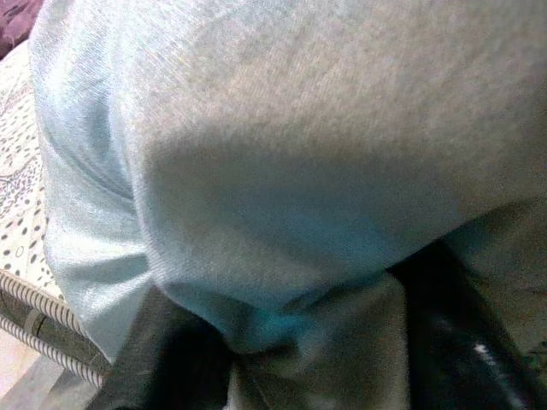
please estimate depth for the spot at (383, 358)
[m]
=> 0.067 m
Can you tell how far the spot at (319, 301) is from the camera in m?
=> 0.064 m
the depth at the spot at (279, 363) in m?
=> 0.068 m
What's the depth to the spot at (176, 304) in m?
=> 0.061 m
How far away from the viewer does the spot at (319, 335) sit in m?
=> 0.064 m
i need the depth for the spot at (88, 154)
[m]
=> 0.085 m
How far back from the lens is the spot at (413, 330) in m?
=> 0.067 m
